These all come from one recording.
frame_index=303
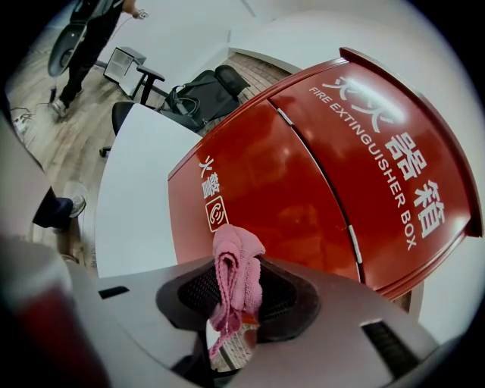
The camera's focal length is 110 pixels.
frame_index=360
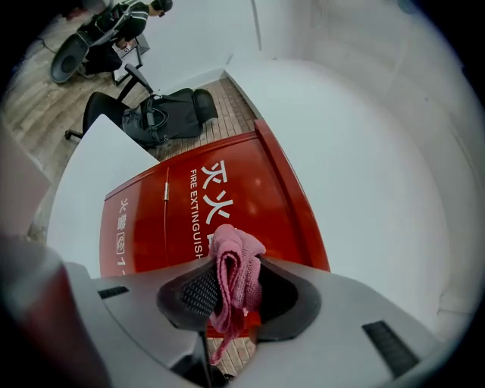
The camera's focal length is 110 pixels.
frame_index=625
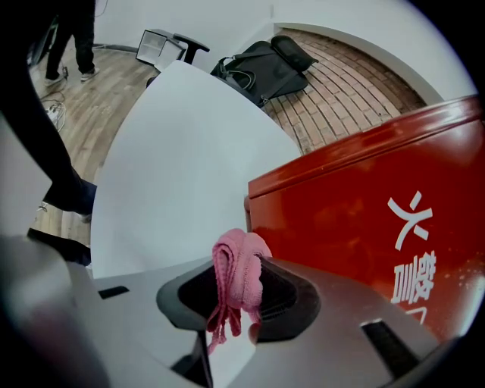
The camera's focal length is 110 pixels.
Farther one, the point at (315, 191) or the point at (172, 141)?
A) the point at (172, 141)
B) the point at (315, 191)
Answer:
A) the point at (172, 141)
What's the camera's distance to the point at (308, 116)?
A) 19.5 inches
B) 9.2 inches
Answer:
A) 19.5 inches
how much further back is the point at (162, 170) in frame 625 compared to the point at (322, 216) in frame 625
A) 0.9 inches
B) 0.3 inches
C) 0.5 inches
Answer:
A) 0.9 inches
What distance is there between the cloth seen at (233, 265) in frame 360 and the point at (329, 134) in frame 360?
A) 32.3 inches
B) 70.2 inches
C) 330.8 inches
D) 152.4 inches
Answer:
A) 32.3 inches
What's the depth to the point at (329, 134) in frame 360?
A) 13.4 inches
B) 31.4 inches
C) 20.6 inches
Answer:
C) 20.6 inches
